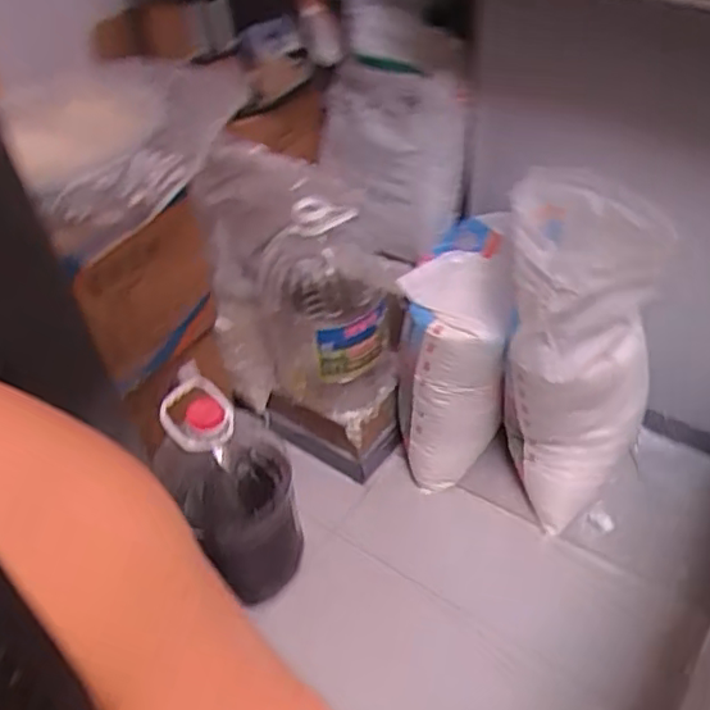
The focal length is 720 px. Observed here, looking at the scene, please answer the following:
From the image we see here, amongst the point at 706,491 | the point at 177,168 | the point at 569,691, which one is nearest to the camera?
the point at 177,168

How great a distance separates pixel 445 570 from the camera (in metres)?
1.651

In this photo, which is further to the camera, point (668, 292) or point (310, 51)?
point (310, 51)

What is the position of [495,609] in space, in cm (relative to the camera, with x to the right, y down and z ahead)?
(31.1, 56.4, 159.0)

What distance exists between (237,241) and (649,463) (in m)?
1.110

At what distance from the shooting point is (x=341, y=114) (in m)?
1.630

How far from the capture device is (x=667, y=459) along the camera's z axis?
170.3 centimetres

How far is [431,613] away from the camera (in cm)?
160.8

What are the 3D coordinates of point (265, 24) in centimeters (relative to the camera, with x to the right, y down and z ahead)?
(-21.5, -79.6, 175.5)

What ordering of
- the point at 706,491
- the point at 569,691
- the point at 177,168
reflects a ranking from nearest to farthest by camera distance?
1. the point at 177,168
2. the point at 569,691
3. the point at 706,491

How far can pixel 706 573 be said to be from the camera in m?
1.551

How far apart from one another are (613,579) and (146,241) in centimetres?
123.3

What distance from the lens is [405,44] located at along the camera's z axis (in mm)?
1684

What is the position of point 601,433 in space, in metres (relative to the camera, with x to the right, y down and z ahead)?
(0.526, 0.168, 1.525)

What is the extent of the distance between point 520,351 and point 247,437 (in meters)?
0.566

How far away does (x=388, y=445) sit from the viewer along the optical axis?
1832mm

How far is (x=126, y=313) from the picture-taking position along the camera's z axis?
4.584 ft

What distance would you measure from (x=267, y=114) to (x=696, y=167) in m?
0.960

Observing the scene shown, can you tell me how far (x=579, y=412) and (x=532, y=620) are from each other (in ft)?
1.575

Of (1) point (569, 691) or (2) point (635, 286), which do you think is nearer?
(2) point (635, 286)

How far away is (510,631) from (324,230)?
94.7cm

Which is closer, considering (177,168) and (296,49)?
(177,168)

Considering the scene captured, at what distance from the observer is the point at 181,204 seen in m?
1.310
